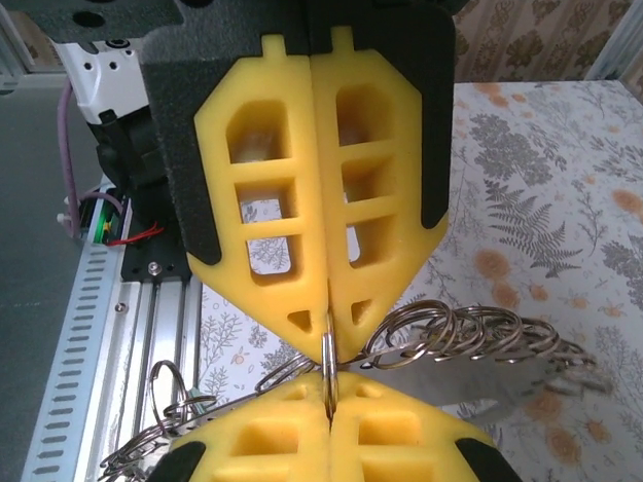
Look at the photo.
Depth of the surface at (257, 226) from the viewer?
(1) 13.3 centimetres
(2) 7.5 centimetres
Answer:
(2)
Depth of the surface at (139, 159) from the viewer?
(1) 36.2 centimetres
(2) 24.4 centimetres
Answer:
(1)
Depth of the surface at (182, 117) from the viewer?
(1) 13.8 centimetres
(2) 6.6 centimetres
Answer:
(2)
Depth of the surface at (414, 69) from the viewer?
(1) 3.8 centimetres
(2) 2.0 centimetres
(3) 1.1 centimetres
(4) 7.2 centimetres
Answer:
(4)
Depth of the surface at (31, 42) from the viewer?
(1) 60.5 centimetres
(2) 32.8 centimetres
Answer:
(1)
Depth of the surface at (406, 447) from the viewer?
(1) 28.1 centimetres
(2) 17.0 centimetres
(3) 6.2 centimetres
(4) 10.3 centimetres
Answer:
(3)
